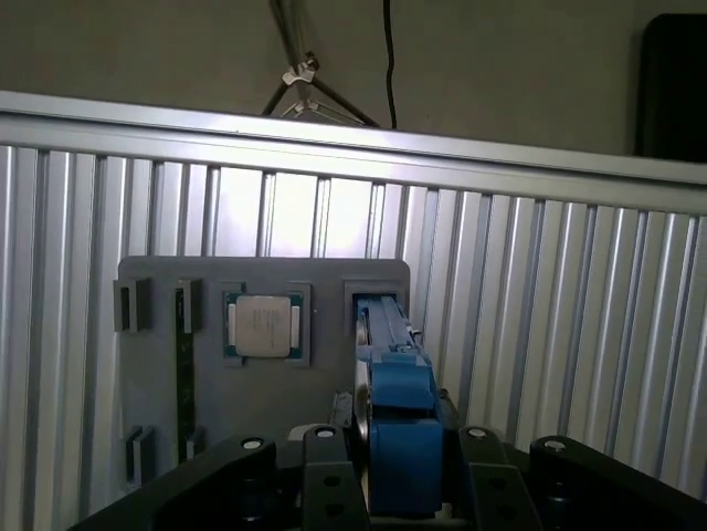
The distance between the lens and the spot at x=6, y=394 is 0.316 m.
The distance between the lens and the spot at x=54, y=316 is 0.313 m.
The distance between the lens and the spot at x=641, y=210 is 0.325 m.
